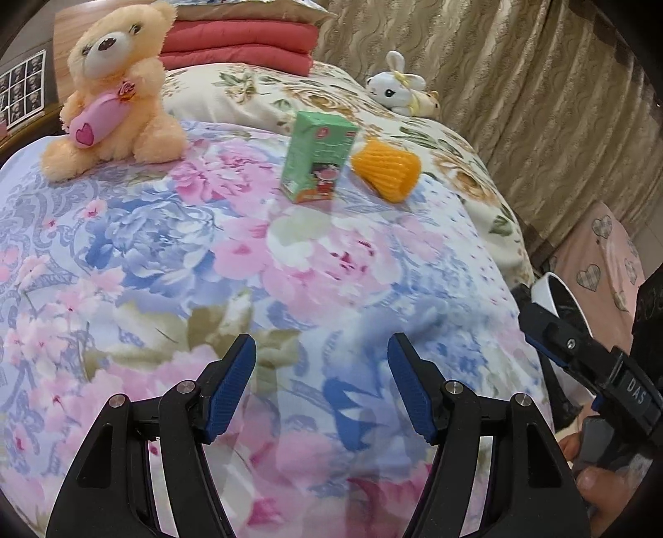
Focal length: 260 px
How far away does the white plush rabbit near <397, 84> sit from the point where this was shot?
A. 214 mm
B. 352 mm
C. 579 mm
C.
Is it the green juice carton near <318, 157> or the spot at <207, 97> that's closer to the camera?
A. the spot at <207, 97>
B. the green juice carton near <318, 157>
B.
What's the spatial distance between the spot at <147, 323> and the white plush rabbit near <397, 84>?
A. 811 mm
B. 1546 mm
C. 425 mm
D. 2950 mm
A.
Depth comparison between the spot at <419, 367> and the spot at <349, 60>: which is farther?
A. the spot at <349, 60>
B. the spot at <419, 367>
A.
